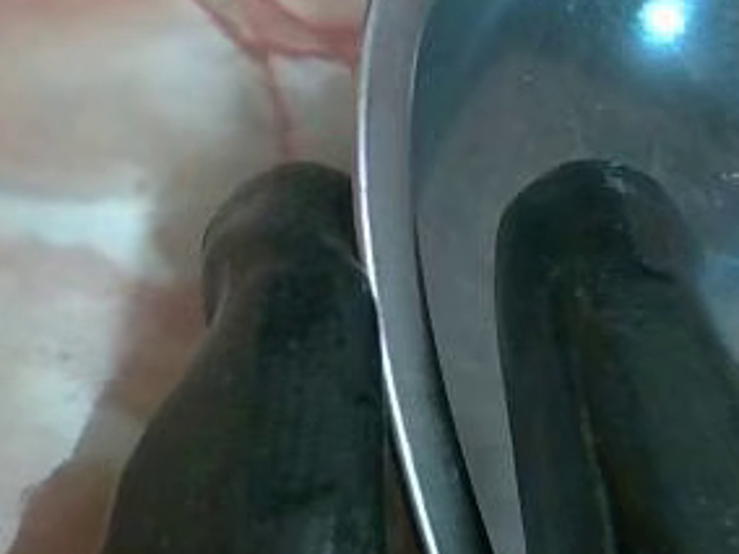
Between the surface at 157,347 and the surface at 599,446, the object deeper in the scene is the surface at 157,347.
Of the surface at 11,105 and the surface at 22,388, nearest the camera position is the surface at 22,388.
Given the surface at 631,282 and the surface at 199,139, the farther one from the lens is the surface at 199,139.
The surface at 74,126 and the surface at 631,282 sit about 9.0 cm from each other.
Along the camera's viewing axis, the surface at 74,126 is 14.3 cm out.
